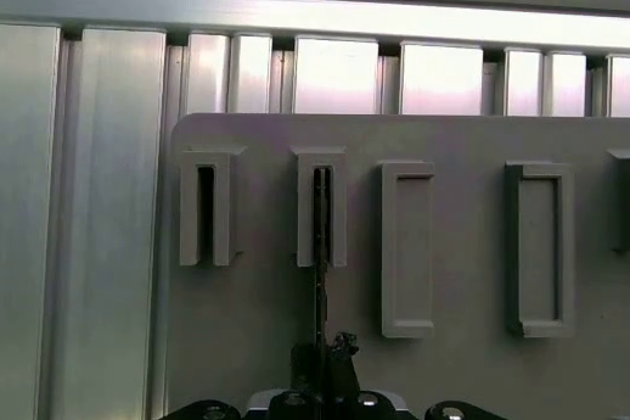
If a robot misplaced the grey moulded block at x=539, y=186 onto the grey fixture block at x=207, y=184's location, which direction in the image fixes it, left or right?
Right.
Asked which side of the grey fixture block at x=207, y=184 the grey moulded block at x=539, y=186 is on, which answer would be a lie, left or right?
Left.
